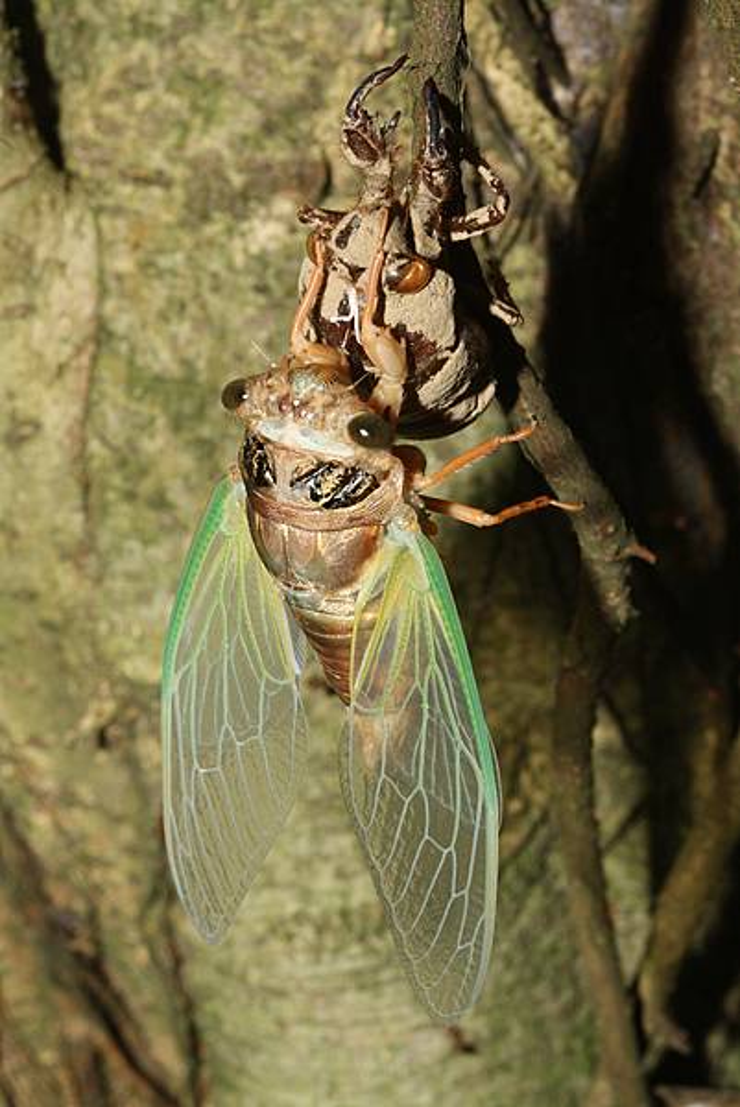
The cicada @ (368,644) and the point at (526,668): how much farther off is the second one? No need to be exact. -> 3 cm
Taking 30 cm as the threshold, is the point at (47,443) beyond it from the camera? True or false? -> false
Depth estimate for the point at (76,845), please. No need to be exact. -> 23 cm
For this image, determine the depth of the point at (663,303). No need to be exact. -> 20 cm
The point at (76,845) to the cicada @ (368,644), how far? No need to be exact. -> 6 cm
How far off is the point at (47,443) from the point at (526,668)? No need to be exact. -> 5 cm
